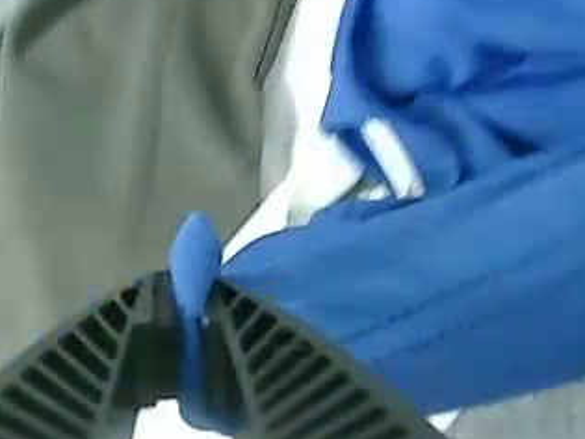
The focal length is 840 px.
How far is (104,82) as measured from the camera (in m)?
0.332

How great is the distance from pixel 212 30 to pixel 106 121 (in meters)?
0.056

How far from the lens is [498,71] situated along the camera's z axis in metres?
0.274

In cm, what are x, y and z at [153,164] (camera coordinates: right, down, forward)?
(-5.4, -2.1, 31.9)

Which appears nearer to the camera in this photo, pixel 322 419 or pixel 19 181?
pixel 322 419

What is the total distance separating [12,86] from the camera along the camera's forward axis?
1.097 feet

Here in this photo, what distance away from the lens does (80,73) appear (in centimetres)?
33.5

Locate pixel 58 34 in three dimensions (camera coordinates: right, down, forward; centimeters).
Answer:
(-9.9, -7.8, 34.4)

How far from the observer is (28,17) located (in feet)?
1.151

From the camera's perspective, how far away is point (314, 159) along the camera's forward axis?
32.4cm

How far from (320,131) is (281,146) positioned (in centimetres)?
1.8

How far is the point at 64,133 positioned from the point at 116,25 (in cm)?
5.1

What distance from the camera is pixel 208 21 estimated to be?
0.328m

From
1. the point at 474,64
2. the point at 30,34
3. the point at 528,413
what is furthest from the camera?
the point at 30,34

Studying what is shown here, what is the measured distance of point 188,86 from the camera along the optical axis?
1.054ft

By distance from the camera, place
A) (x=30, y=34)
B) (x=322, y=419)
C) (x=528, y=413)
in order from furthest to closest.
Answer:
(x=30, y=34) > (x=528, y=413) > (x=322, y=419)

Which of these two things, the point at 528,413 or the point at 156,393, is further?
the point at 528,413

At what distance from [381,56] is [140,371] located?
190 millimetres

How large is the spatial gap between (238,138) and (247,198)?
2.3cm

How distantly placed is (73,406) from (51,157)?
23.9 cm

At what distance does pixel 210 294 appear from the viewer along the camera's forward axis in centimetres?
12.8

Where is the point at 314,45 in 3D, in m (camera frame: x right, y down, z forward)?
(0.009, -0.069, 0.330)

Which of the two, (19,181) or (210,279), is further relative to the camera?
(19,181)
